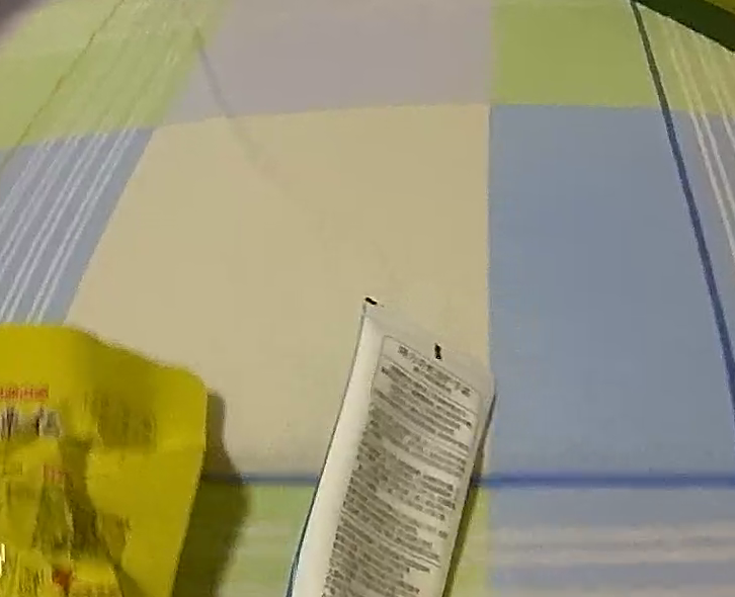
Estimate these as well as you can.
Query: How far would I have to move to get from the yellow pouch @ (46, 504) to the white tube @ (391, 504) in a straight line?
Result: 81 mm
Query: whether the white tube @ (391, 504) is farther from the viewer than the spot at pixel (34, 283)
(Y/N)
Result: N
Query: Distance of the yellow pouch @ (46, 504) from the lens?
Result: 160 mm
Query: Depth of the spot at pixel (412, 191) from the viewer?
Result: 276 mm
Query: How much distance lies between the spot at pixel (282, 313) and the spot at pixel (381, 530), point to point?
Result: 106 mm
